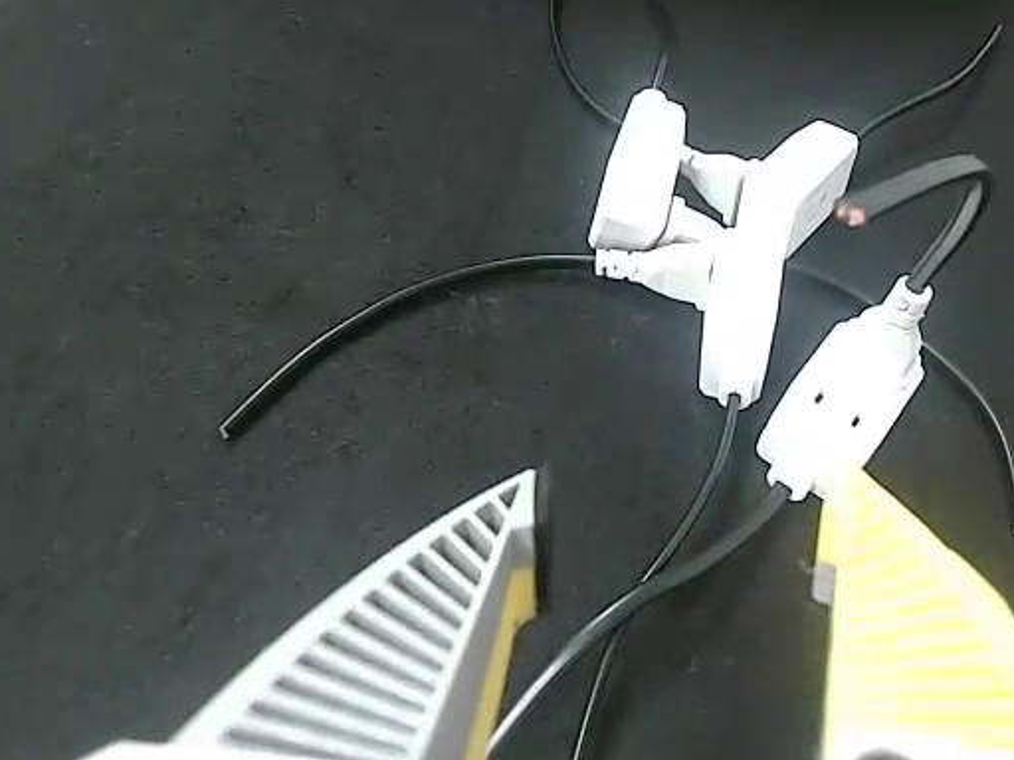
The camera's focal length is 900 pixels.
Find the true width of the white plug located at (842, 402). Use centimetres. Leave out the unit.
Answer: 3
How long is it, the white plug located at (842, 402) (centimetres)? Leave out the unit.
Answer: 6
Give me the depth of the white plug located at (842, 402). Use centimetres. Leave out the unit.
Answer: 25
